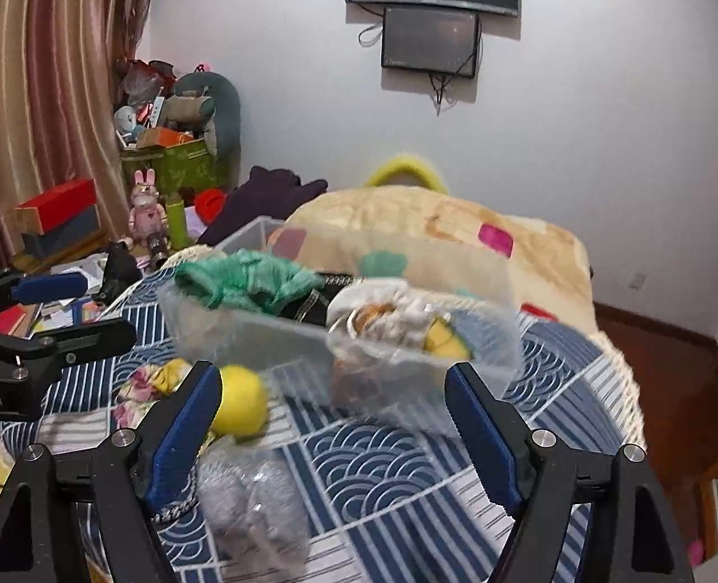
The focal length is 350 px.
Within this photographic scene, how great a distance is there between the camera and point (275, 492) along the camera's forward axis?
146 mm

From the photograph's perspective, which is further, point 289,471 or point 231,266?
point 231,266

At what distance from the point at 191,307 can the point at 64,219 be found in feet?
3.304

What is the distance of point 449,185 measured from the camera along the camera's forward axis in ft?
4.898

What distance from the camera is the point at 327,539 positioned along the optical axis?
0.520ft

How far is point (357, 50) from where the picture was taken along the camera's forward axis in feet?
4.202

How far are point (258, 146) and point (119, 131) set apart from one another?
0.835 metres

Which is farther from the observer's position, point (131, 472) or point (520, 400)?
point (520, 400)

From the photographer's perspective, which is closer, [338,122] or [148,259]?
[148,259]

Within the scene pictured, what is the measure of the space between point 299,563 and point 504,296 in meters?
0.234

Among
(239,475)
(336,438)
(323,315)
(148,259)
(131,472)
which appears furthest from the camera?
(148,259)

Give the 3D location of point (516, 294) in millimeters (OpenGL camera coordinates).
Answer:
(294, -7, -600)

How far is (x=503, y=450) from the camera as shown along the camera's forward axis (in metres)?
0.073

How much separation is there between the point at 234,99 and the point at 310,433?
5.814 feet

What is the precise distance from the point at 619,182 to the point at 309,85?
4.998 feet

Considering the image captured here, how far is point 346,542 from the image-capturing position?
0.156 metres

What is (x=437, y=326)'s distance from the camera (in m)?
0.247

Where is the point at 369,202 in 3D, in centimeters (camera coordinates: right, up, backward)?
(2.6, 20.8, -79.2)

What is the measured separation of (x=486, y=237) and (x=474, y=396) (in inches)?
27.45

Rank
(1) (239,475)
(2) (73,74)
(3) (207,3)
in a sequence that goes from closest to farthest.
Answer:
1. (1) (239,475)
2. (2) (73,74)
3. (3) (207,3)

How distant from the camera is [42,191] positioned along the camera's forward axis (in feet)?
3.566

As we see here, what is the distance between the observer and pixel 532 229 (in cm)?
77.3

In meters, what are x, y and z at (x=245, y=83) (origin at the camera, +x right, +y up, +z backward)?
(-0.576, 1.089, -1.506)
